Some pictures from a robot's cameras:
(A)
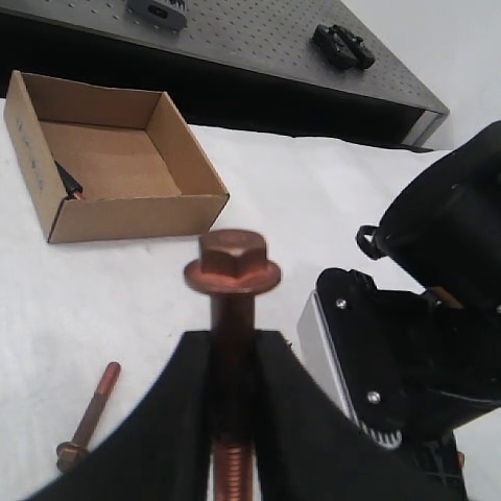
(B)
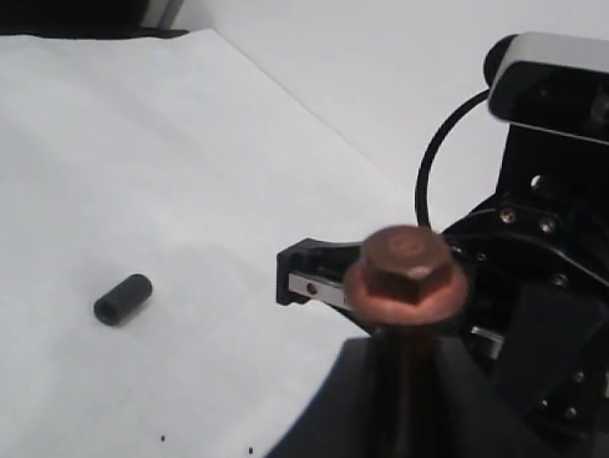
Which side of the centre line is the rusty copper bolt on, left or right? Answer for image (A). left
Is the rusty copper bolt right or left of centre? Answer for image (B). right
